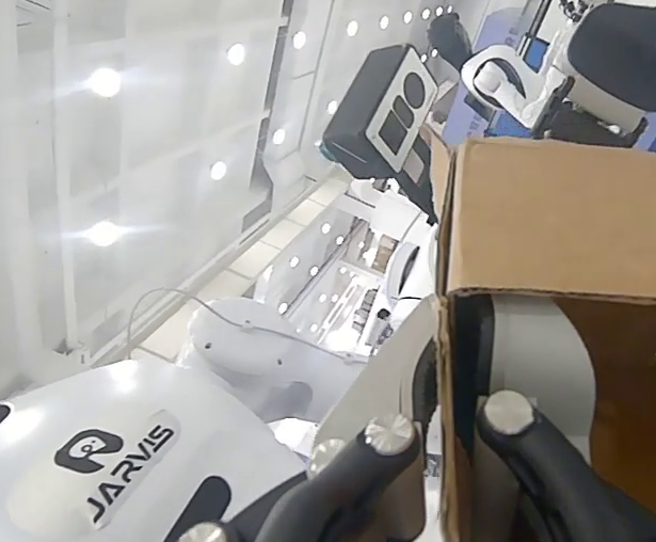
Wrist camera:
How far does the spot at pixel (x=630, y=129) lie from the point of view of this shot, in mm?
231 millimetres
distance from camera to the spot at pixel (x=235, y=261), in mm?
6051 millimetres
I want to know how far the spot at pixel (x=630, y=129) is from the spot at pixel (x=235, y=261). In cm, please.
592.6 centimetres
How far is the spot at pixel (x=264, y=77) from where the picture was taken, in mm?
5399 millimetres
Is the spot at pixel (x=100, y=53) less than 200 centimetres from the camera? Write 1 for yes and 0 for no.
0
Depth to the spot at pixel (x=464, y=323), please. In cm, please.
10.4 centimetres
